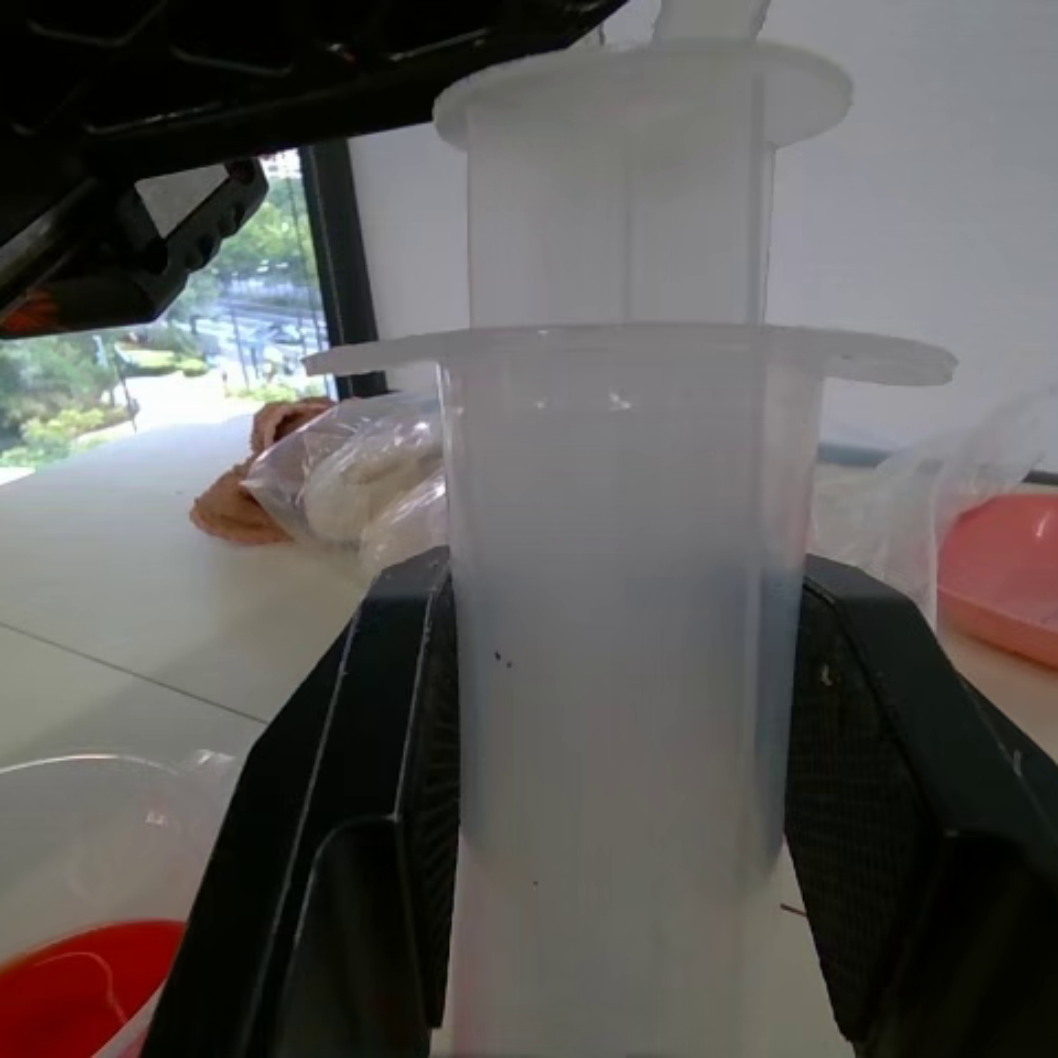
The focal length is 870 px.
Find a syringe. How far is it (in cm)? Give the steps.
Pixel: (631, 662)
Endpoints: (568, 52), (752, 937)
Size in pixels = √((752 − 568)² + (937 − 52)²) = 904 px
True size ≈ 8.6 cm
Distance from the camera = focal length × true size ÷ size in pixels = 870 × 8.6 ÷ 904 = 8.3 cm
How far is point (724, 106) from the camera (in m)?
0.075
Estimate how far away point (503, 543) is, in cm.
8.1
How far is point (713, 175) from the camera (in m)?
0.077
